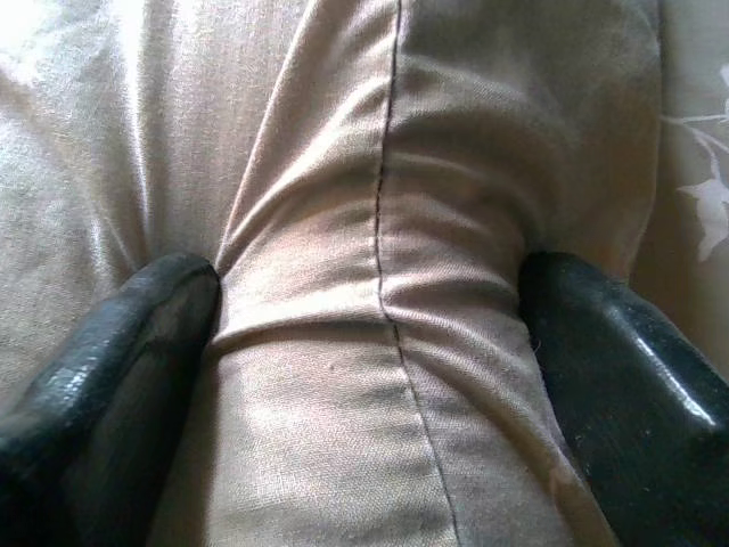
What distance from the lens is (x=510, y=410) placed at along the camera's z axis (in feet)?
0.23

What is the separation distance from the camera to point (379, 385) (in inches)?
2.81

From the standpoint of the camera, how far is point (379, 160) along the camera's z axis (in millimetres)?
76

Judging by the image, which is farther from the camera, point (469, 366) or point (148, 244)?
point (148, 244)

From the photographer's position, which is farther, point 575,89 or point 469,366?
point 575,89

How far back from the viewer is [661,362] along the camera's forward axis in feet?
0.20

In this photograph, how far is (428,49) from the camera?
7.8 cm

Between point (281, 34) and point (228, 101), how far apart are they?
0.055 feet

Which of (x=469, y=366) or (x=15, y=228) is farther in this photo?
(x=15, y=228)

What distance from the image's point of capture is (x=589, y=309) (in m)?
0.07

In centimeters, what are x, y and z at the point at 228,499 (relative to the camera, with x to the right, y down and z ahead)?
(-2.0, 3.5, 6.9)

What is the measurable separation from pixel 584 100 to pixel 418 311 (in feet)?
0.20

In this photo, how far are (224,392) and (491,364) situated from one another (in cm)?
4.5

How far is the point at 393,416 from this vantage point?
69 mm

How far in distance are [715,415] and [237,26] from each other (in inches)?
4.00

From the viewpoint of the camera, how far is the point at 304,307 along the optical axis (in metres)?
0.08

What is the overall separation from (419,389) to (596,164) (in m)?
0.07

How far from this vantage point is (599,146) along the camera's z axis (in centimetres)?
9.8

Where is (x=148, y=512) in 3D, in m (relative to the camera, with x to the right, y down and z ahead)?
(-0.032, 0.037, 0.069)

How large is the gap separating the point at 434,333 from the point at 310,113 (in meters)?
0.04

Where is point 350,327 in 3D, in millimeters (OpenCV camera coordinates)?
(-2, 9, 75)
